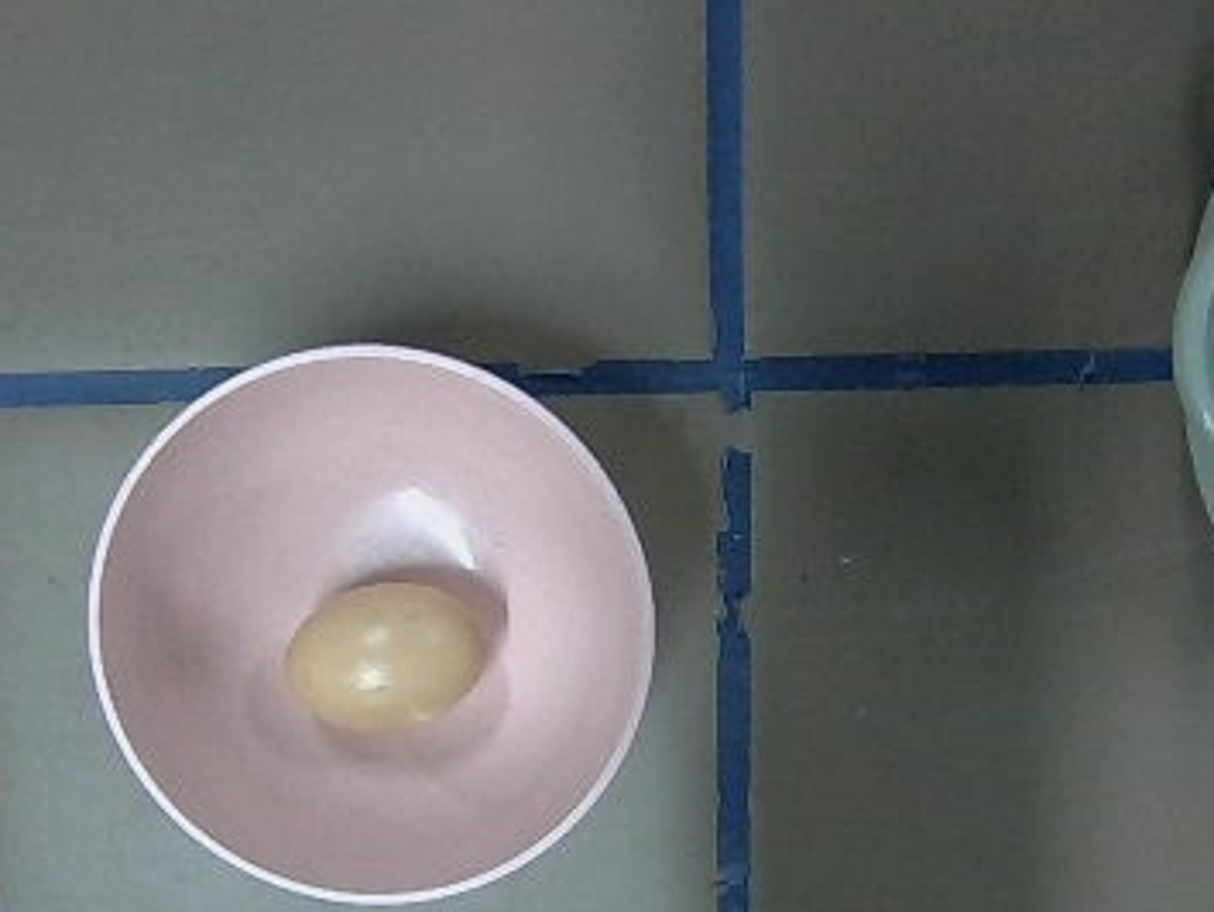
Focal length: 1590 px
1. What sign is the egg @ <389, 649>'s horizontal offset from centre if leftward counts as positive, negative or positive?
Positive.
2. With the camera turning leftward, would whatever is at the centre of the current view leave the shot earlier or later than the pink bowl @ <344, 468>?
Earlier.
